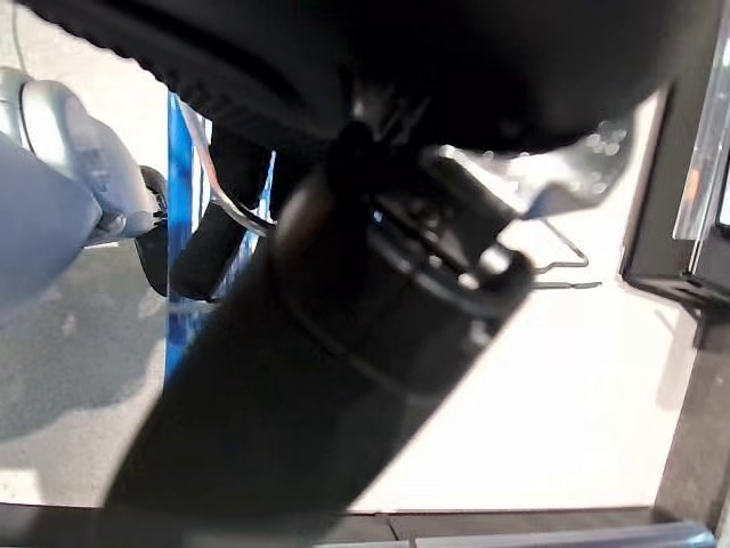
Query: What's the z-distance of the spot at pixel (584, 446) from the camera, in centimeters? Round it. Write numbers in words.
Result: seventy-nine centimetres
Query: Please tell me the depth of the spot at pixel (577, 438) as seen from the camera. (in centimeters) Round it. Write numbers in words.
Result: seventy-eight centimetres
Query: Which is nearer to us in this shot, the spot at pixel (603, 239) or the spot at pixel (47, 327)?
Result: the spot at pixel (47, 327)
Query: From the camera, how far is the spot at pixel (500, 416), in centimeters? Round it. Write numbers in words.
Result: sixty-nine centimetres
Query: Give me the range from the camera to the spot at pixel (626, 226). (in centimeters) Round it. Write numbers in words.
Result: seventy-four centimetres
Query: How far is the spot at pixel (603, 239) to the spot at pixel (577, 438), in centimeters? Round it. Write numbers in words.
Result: forty-five centimetres
